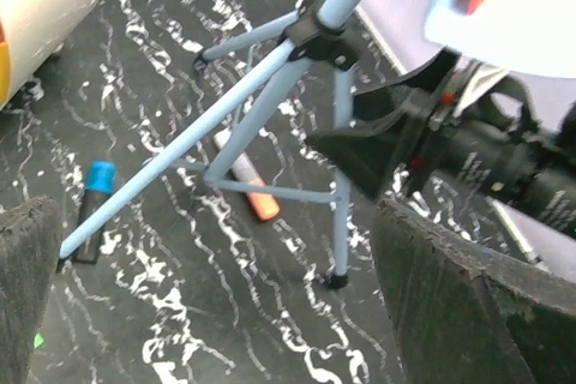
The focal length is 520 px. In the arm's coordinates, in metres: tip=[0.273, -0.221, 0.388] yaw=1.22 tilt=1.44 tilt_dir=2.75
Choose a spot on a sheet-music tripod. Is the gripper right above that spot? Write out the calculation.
Sheet-music tripod: at (318, 29)
Spot straight below the gripper: (65, 380)
Offset right in the image ≈ 0.105 m
Offset up in the image ≈ 0.191 m
Image right, in the arm's axes = (cos(yaw), sin(yaw)) = (cos(1.22), sin(1.22)) = (0.344, 0.939)
Image up, in the arm's axes = (-sin(yaw), cos(yaw)) = (-0.939, 0.344)
Move = offset right × image right + offset up × image up = 0.105 × (0.344, 0.939) + 0.191 × (-0.939, 0.344) = (-0.143, 0.164) m
Target = tip + move = (0.273, -0.221) + (-0.143, 0.164) = (0.130, -0.057) m
Distance to move = √((-0.143)² + 0.164²) = 0.218 m
Lined up (within 0.02 m)? 0.218 ≥ 0.02, so no
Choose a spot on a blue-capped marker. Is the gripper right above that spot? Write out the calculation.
Blue-capped marker: at (99, 175)
Spot straight below the gripper: (65, 380)
Offset right in the image ≈ 0.002 m
Offset up in the image ≈ 0.193 m
Image right, in the arm's axes = (cos(yaw), sin(yaw)) = (cos(1.22), sin(1.22)) = (0.344, 0.939)
Image up, in the arm's axes = (-sin(yaw), cos(yaw)) = (-0.939, 0.344)
Move = offset right × image right + offset up × image up = 0.002 × (0.344, 0.939) + 0.193 × (-0.939, 0.344) = (-0.181, 0.068) m
Target = tip + move = (0.273, -0.221) + (-0.181, 0.068) = (0.092, -0.153) m
Distance to move = √((-0.181)² + 0.068²) = 0.193 m
Lined up (within 0.02 m)? 0.193 ≥ 0.02, so no
